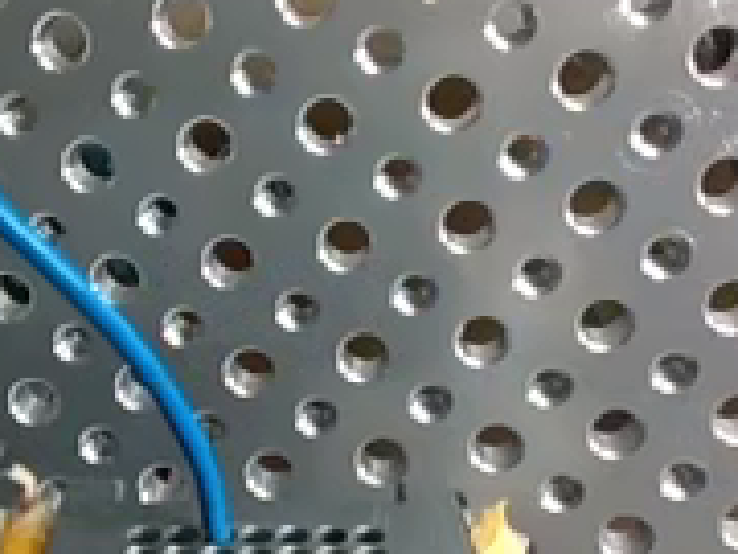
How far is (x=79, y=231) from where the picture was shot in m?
0.207

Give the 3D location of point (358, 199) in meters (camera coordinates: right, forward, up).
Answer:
(-0.002, 0.205, 0.013)

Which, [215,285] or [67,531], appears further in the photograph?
[215,285]

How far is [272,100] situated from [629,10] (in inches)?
2.21

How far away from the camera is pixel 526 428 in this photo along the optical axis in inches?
8.50

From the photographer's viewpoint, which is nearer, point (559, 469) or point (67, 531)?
point (67, 531)

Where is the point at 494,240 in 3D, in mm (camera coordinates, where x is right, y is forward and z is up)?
(20, 207, 6)

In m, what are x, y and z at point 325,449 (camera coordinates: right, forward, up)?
(-0.007, 0.218, -0.031)

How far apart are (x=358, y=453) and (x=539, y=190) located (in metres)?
0.055

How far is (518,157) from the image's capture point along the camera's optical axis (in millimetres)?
208

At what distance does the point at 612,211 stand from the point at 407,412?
1.87 inches

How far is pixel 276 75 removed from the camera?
0.200 meters

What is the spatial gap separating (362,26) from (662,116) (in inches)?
1.94

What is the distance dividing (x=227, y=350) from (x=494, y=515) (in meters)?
0.090

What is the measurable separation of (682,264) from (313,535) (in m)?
0.110

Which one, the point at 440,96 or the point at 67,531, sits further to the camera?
the point at 440,96

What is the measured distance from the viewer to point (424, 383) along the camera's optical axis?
0.214 m

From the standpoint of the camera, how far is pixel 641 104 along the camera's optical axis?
0.659 feet

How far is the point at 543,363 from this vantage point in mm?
213

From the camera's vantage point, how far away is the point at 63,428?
0.713ft

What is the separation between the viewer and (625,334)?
0.213 meters
